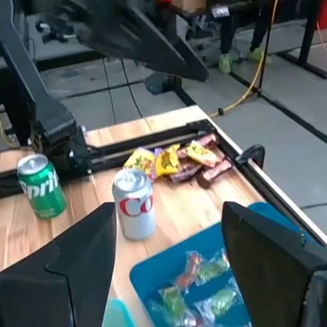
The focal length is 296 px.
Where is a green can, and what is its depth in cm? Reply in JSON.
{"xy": [42, 185], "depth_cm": 52.1}
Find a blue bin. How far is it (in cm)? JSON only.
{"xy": [207, 287], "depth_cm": 43.8}
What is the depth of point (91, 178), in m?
0.67
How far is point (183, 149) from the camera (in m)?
0.67
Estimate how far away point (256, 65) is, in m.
3.08
